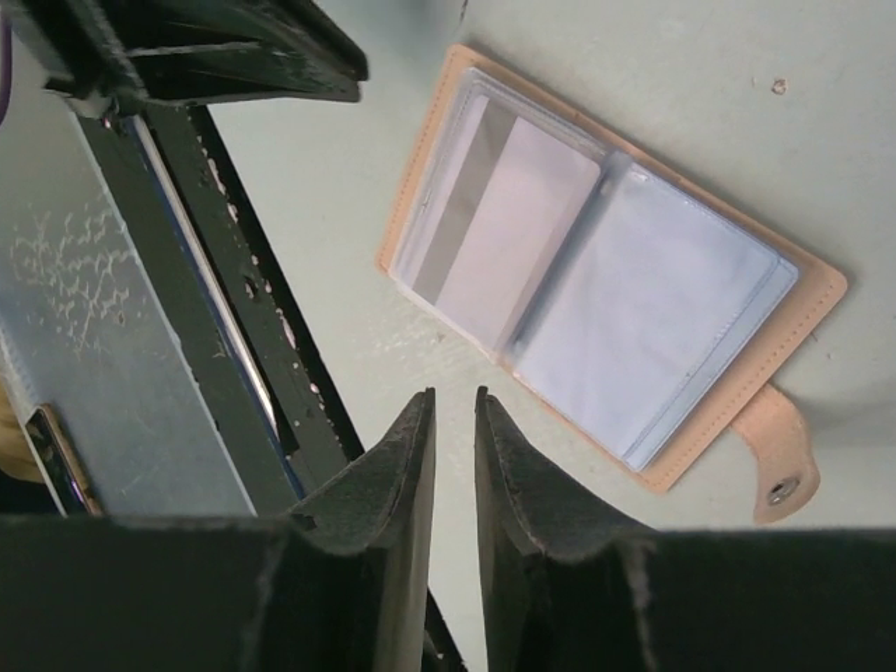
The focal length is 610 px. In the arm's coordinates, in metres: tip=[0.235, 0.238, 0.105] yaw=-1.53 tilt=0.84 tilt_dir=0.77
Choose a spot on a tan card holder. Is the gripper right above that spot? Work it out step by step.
Tan card holder: pixel (745, 405)
Where the gripper would land: (598, 324)
Offset right in the image ≈ 0.051 m
Offset up in the image ≈ -0.019 m
Image right, in the arm's axes = (cos(yaw), sin(yaw)) = (cos(-1.53), sin(-1.53)) = (0.041, -0.999)
Image up, in the arm's axes = (-sin(yaw), cos(yaw)) = (0.999, 0.041)
Move = offset right × image right + offset up × image up = 0.051 × (0.041, -0.999) + (-0.019) × (0.999, 0.041) = (-0.017, -0.052) m
New position = tip + move = (0.235, 0.238) + (-0.017, -0.052) = (0.218, 0.186) m
Distance to move = √((-0.017)² + (-0.052)²) = 0.055 m
Lined up (within 0.02 m)? 0.055 ≥ 0.02, so no
